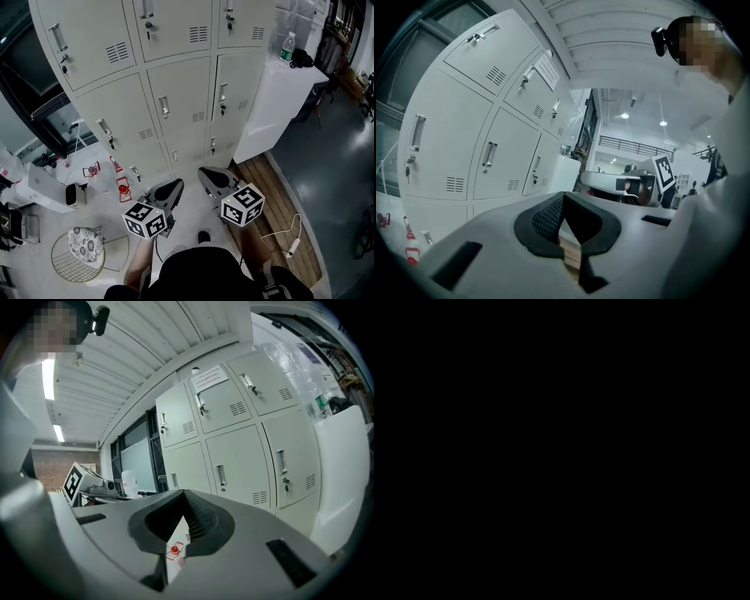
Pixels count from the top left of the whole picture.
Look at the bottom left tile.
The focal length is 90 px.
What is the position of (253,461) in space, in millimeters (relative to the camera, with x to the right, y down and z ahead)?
(315, 63, 347)

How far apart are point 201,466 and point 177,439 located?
228mm

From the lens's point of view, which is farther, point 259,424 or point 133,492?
point 133,492

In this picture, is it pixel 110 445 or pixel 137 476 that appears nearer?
pixel 137 476

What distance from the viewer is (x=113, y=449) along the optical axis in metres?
3.089

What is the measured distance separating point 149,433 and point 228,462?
5.509ft

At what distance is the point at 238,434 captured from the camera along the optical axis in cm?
38.7

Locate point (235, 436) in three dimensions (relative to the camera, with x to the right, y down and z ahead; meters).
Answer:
(0.246, -0.059, 0.392)

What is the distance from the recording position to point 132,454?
2278 mm

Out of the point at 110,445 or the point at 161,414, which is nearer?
the point at 161,414

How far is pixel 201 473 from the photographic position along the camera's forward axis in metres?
0.474

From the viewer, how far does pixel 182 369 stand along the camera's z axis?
45.20 inches

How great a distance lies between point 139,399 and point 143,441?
98.1cm

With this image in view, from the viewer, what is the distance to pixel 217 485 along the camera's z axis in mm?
424

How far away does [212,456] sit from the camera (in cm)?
44.9

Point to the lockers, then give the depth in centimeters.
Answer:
(245,453), 36.6 centimeters

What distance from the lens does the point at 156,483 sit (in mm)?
1566

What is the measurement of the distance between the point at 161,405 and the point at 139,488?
2248mm
